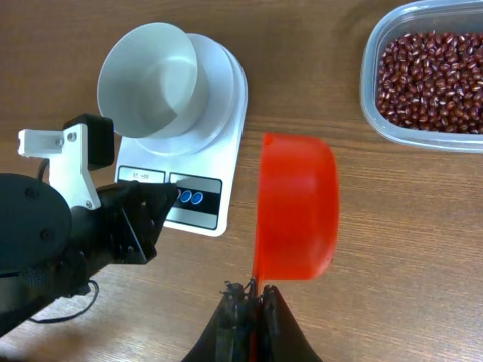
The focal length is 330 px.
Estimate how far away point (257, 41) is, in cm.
38.8
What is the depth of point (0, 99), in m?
0.524
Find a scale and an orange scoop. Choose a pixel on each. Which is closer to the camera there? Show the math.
Scale: pixel (190, 159), depth ~ 36.5 cm
Orange scoop: pixel (297, 220), depth ~ 9.4 cm
Compare the depths: 9.4 < 36.5
Answer: orange scoop
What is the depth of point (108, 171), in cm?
42.9
